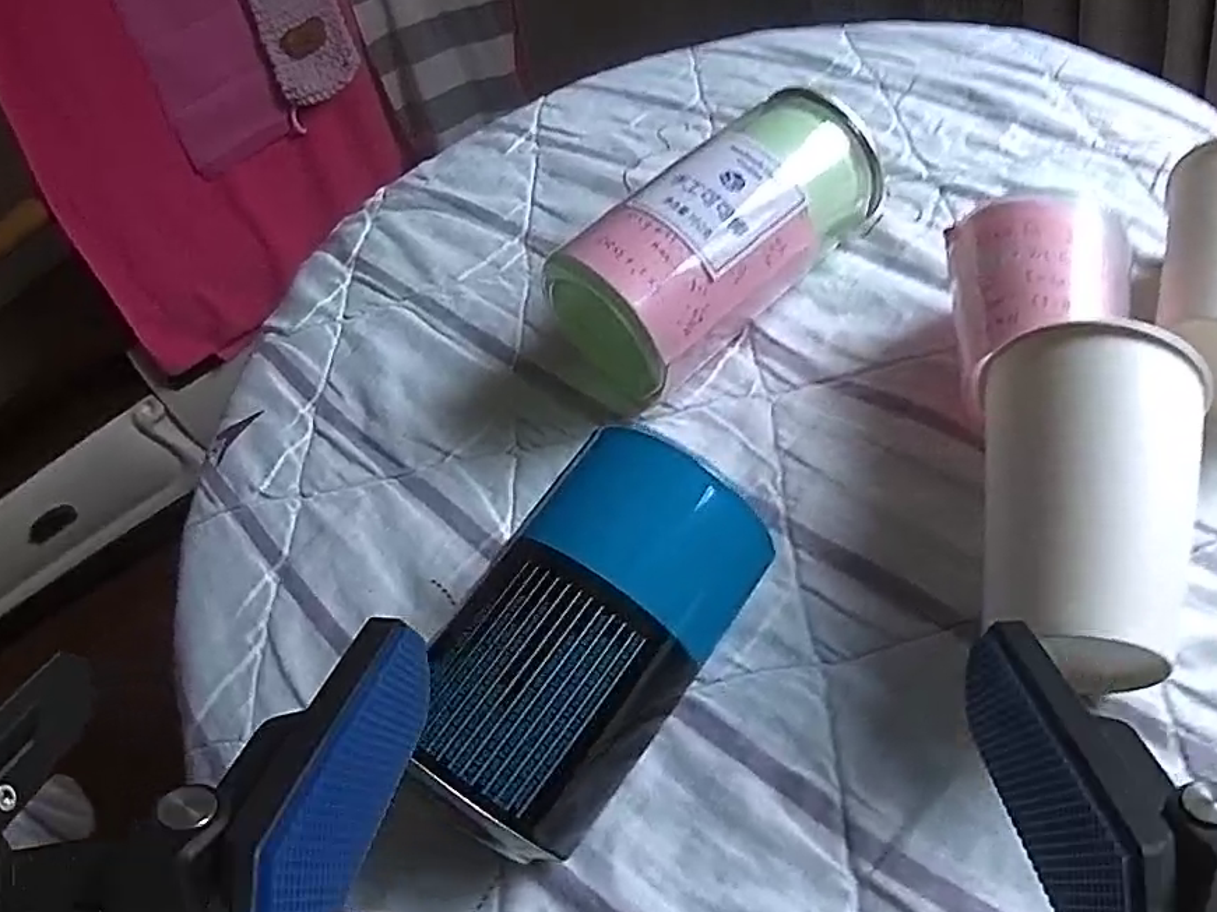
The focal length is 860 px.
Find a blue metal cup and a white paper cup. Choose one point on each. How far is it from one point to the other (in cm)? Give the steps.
Blue metal cup: at (626, 574), depth ≈ 21.0 cm
White paper cup: at (1093, 404), depth ≈ 20.6 cm
Gap across the image ≈ 12.7 cm
Depth gap = 21.0 − 20.6 = 0.4 cm
Total distance = √(gap across the image² + depth gap²) = √(12.7² + 0.4²) = 12.7 cm
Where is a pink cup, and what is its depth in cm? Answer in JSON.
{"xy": [1030, 259], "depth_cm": 25.6}
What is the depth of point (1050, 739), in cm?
8.7
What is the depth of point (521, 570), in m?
0.21
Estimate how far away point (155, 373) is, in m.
1.06
